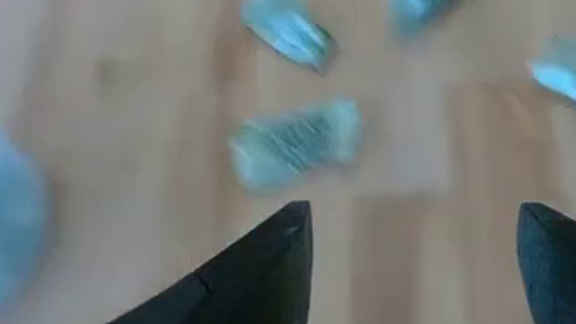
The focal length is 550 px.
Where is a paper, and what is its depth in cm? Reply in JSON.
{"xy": [277, 17], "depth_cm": 27.3}
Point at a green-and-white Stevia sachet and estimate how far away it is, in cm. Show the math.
Location: (296, 141)
Endpoints: (232, 160), (358, 131)
Size in the image = √((358 − 232)² + (160 − 131)²) = 129 px
True size ≈ 5.8 cm
Distance from the camera = focal length × true size / size in the image = 550 × 5.8 / 129 = 24.7 cm
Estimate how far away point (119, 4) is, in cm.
30.6
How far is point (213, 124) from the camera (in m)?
0.257
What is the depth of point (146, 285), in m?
0.227
